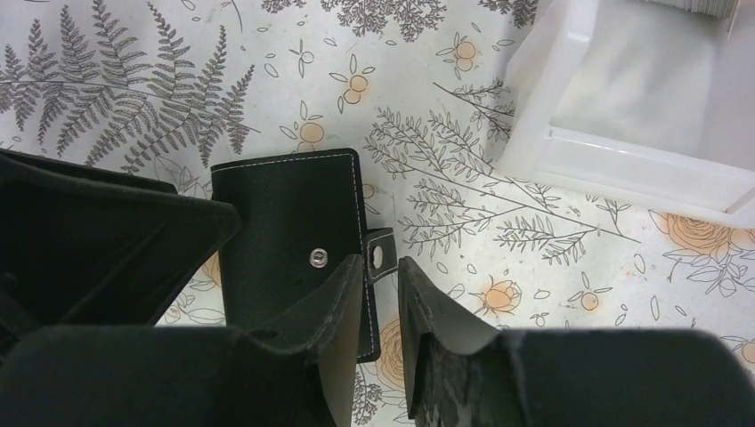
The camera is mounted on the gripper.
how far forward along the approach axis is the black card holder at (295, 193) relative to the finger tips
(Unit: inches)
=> 1.8in more.
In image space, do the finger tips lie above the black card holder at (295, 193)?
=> No.
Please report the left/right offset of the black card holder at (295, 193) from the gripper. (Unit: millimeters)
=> From here, 41mm left.
